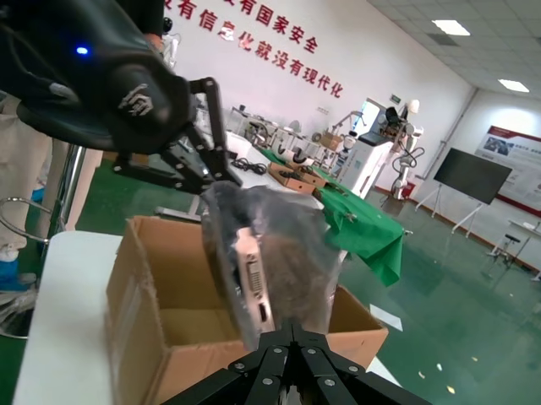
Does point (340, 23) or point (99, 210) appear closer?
point (99, 210)

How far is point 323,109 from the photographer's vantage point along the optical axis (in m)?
7.221

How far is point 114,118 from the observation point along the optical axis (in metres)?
0.258

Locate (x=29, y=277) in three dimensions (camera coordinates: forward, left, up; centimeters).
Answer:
(139.3, 103.4, -30.9)

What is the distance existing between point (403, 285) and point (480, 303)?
1163mm

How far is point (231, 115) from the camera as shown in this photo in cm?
630.0

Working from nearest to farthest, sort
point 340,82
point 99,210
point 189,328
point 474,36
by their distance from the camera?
point 189,328 → point 99,210 → point 474,36 → point 340,82

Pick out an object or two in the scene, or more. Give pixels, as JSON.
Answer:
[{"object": "bag", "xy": [270, 253]}, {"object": "graphics card", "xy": [253, 283]}]

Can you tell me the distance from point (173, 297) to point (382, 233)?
1.590 m

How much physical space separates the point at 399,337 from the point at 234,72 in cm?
538.1

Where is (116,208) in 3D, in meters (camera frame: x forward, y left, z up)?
(2.382, 1.127, -0.030)

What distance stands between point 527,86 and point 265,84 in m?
5.092

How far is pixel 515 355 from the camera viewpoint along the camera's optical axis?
2.779m

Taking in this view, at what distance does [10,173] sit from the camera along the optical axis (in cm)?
114.9

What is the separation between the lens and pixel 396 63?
24.161 ft

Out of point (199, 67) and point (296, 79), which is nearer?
point (199, 67)

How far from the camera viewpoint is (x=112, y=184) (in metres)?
2.742

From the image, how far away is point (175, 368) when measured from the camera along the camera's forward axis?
285 mm
